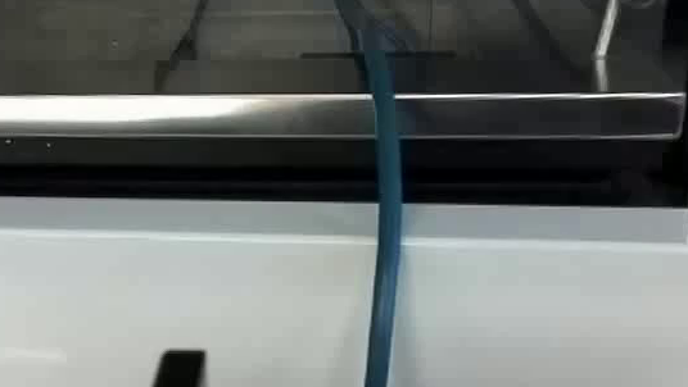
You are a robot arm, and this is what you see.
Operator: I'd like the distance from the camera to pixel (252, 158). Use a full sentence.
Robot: Pixel (252, 158) is at a depth of 0.407 meters.
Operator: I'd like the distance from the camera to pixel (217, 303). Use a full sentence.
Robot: Pixel (217, 303) is at a depth of 0.357 meters.
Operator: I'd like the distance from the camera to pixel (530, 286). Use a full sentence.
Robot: Pixel (530, 286) is at a depth of 0.352 meters.
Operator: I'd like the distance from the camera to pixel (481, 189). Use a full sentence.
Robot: Pixel (481, 189) is at a depth of 0.423 meters.
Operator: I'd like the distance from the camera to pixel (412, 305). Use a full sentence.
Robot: Pixel (412, 305) is at a depth of 0.357 meters.
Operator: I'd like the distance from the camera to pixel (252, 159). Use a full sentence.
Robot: Pixel (252, 159) is at a depth of 0.407 meters.
